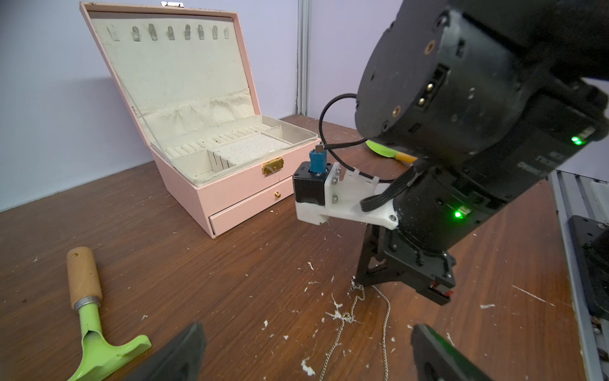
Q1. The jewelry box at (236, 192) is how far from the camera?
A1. 31.6 centimetres

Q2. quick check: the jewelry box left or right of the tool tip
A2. Left

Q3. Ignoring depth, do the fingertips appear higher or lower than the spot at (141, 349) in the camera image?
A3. Higher

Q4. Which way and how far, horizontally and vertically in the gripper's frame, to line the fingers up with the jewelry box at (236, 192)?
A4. Left 10.1 centimetres, down 4.0 centimetres

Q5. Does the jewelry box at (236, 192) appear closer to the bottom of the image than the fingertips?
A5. No

